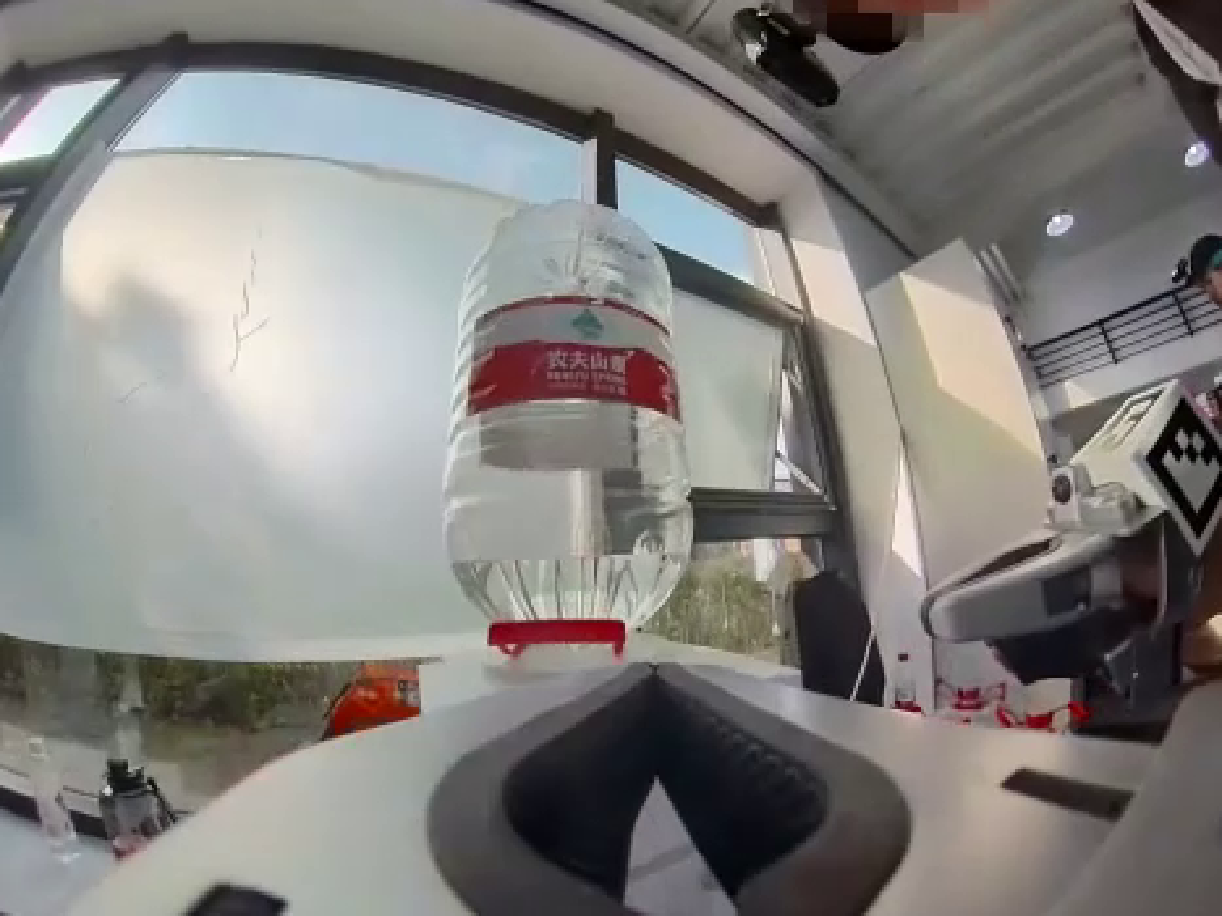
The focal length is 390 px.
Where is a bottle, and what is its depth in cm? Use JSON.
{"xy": [571, 435], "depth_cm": 29.1}
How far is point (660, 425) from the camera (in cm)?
33.2
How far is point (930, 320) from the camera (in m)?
1.080
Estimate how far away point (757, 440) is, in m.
1.263
